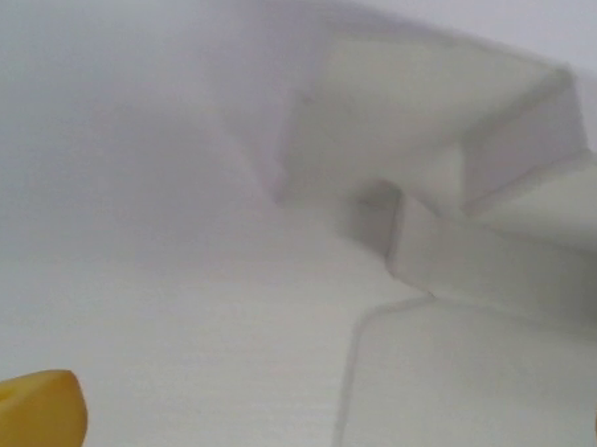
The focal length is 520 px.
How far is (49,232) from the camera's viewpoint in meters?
0.207

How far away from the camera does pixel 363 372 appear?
0.755ft

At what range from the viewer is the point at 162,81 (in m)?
0.230

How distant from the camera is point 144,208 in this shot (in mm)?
218

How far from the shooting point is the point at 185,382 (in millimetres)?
210

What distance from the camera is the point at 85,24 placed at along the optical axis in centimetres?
22.5

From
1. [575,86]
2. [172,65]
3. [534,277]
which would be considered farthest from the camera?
[534,277]

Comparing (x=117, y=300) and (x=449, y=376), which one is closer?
(x=117, y=300)

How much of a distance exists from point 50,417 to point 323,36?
0.706 feet

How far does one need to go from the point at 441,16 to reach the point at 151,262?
7.88 inches

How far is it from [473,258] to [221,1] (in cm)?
17.4

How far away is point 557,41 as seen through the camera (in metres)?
0.300

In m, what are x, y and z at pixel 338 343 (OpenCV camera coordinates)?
(0.018, 0.053, 0.229)

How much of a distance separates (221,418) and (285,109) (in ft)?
0.449

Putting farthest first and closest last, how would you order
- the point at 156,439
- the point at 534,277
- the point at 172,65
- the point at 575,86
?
the point at 534,277, the point at 172,65, the point at 156,439, the point at 575,86

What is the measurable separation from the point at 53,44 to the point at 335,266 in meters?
0.151

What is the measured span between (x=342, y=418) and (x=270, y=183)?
0.107m

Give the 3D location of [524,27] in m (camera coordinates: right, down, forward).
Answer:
(0.135, -0.117, 0.295)

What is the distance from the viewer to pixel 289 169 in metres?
0.237

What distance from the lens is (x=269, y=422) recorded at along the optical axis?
0.215m

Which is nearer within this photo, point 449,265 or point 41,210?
point 41,210

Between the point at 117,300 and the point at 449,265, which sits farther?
the point at 449,265

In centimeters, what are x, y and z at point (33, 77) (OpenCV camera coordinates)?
(-10.6, -5.9, 21.6)
